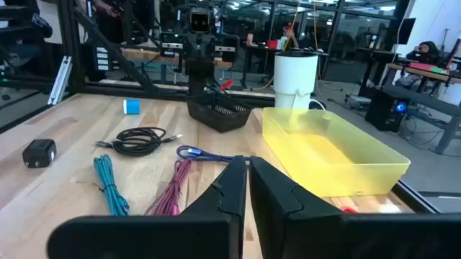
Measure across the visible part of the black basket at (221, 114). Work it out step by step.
Real size ≈ 16.2 cm
Edges: (187, 99), (245, 123)
Apparent size = √((245 - 187)² + (123 - 99)²) = 63 px
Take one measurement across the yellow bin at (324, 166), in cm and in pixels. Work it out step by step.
Real size ≈ 27.6 cm
Edges: (262, 116), (387, 192)
Apparent size = √((387 - 262)² + (192 - 116)²) = 146 px
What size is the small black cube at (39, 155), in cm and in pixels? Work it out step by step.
Real size ≈ 4.6 cm
Edges: (38, 139), (40, 167)
Apparent size = √((40 - 38)² + (167 - 139)²) = 28 px
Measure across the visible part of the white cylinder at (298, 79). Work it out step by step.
Real size ≈ 10.2 cm
Edges: (273, 78), (315, 81)
Apparent size = √((315 - 273)² + (81 - 78)²) = 42 px
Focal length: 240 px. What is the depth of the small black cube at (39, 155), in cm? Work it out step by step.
Distance = focal length × real size / apparent size = 240 × 4.6 / 28 = 39.4 cm
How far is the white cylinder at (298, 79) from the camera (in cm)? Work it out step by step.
Distance = focal length × real size / apparent size = 240 × 10.2 / 42 = 58.3 cm
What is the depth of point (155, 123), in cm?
56.8
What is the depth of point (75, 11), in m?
0.620
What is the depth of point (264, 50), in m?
3.782
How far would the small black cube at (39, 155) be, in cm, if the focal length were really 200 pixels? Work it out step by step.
Distance = focal length × real size / apparent size = 200 × 4.6 / 28 = 32.9 cm
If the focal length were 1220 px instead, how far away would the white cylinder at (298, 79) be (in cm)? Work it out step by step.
Distance = focal length × real size / apparent size = 1220 × 10.2 / 42 = 296.3 cm
